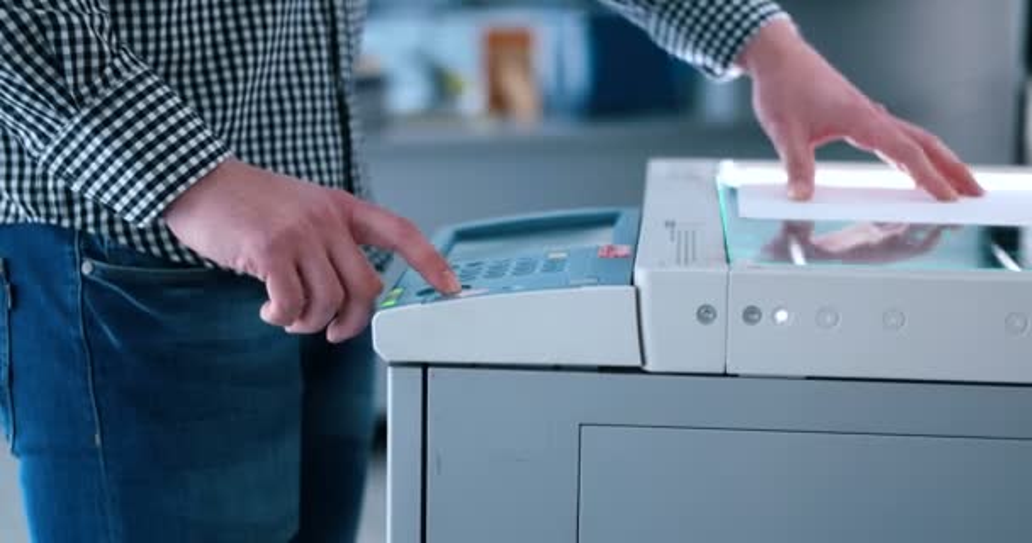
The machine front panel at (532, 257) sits 4.8 ft from the camera.
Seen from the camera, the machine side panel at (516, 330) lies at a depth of 4.4 ft.
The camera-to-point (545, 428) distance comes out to 4.4 ft.
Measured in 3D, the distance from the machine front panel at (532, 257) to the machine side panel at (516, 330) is 0.5 ft.
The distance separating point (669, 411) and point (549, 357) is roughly 0.3 ft.
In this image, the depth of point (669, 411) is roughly 4.4 ft.
